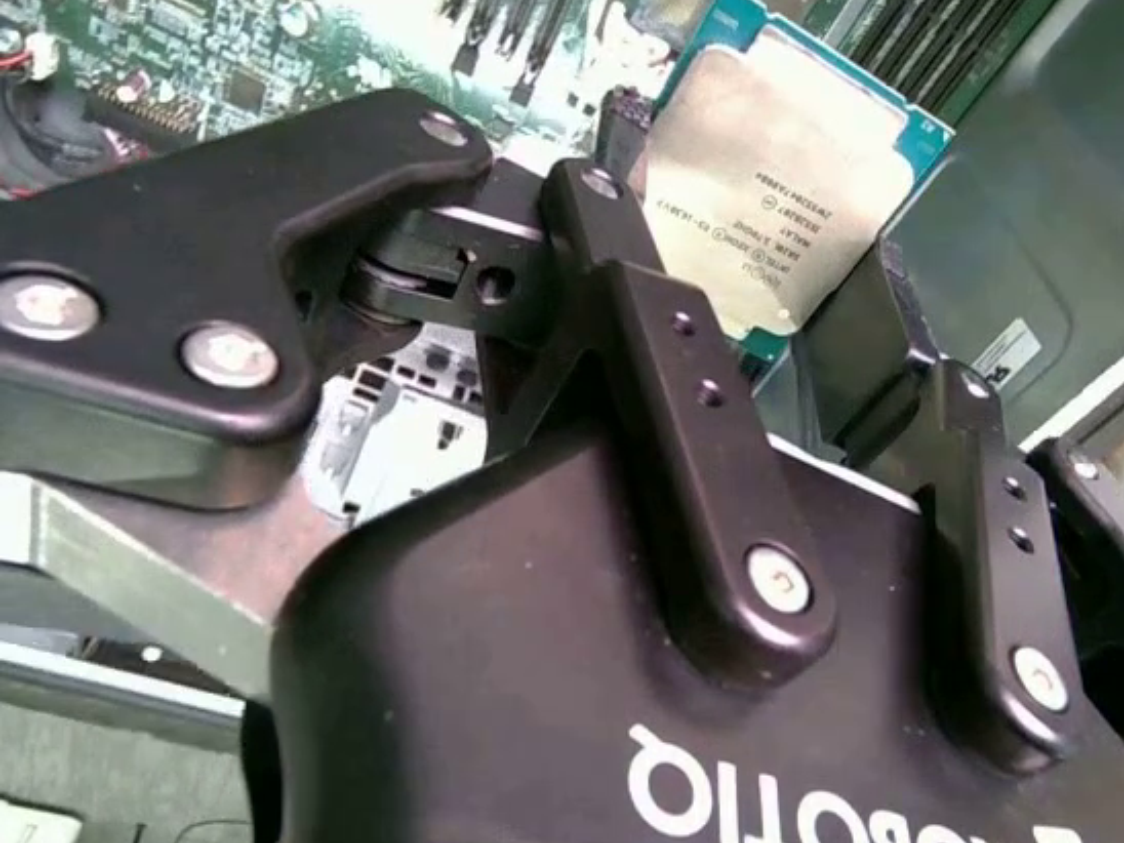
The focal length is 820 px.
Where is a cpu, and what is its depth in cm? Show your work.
Pixel: (790, 144)
Edge pixels: (657, 108), (864, 249)
Size in pixels = √((864 − 657)² + (249 − 108)²) = 250 px
Physical size ≈ 4.1 cm
Distance from the camera = focal length × physical size ÷ size in pixels = 820 × 4.1 ÷ 250 = 13.4 cm
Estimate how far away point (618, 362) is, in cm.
7.8
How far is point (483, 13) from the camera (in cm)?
25.9
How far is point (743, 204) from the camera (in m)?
0.130
